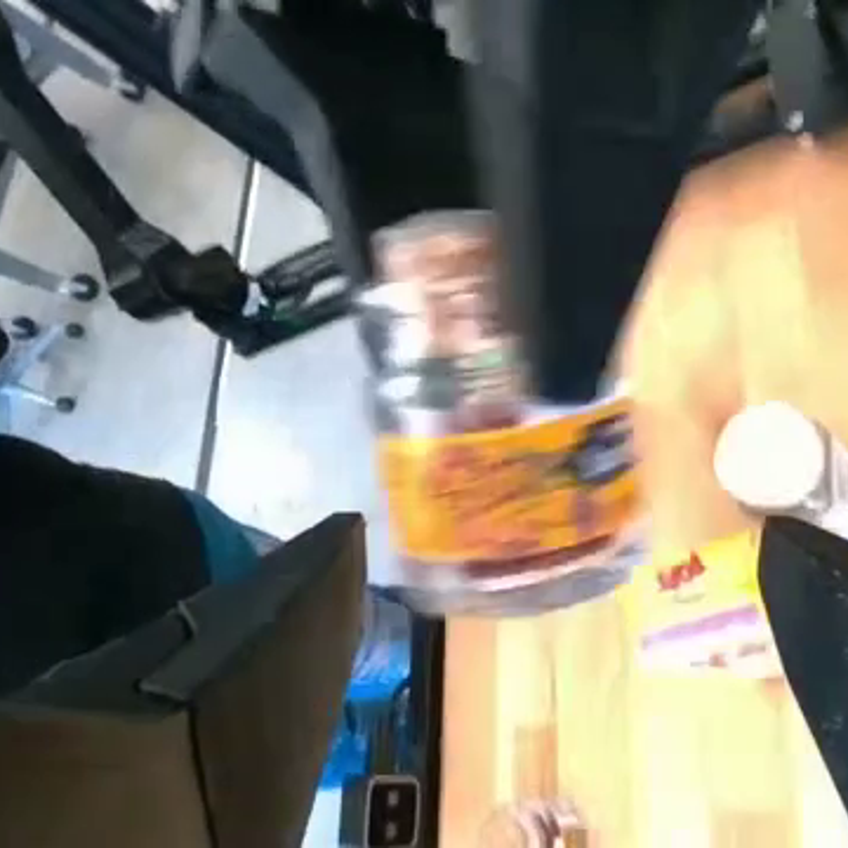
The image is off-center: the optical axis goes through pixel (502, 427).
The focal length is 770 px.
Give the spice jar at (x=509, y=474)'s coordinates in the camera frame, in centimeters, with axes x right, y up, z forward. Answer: 0.2, -0.8, 10.7
